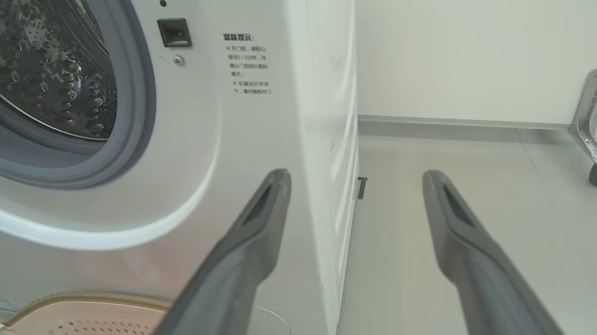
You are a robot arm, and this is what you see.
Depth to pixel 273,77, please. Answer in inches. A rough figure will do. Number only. 9
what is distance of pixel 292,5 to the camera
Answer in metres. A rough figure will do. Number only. 0.21
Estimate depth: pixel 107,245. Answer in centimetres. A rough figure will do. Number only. 39
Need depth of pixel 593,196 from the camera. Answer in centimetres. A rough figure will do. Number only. 64
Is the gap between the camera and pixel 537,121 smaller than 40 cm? no
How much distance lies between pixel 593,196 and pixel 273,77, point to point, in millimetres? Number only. 766
